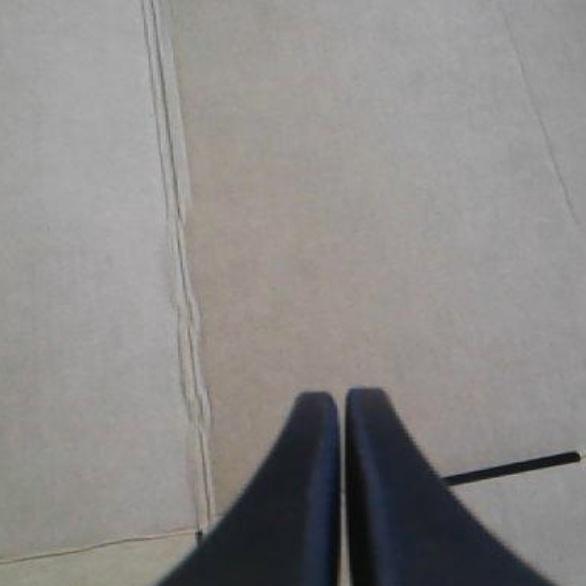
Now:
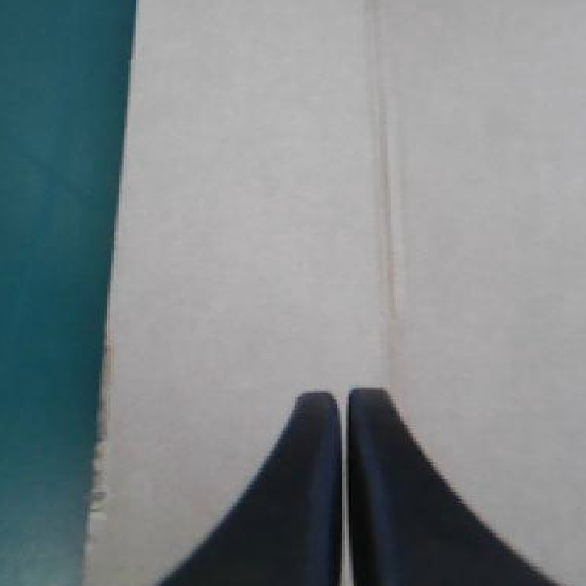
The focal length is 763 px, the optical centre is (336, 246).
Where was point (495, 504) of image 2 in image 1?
[295, 360]
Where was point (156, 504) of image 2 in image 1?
out of view
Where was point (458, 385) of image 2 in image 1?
[247, 266]
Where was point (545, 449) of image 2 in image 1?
[335, 305]
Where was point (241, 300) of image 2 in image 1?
[21, 226]
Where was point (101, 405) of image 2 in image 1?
out of view
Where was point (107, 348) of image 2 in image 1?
out of view
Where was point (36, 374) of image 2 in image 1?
out of view
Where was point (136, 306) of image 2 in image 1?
out of view
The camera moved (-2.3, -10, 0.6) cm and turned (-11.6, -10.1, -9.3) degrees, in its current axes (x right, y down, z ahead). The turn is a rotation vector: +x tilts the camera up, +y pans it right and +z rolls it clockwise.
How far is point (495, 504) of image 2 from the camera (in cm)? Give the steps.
Same point in image 1: (295, 360)
Lens distortion: small
Without the rotation = (295, 360) rotated by (11.6, 10.1, 9.3) degrees = (424, 208)
Disparity in y = 208 - 504 = -296 px
Pixels from centre = 208 - 246 = -38 px
Depth = (focal length * move down - pixels from centre * move ahead) / disparity = (763 * (-10) - (-38) * 0.6) / (-296) = (-7630 - (-22.8)) / (-296) = -7607.2 / (-296) = 25.7 cm
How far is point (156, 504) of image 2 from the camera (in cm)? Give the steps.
Same point in image 1: out of view, so can't triangulate
Estimated depth: about 26.0 cm
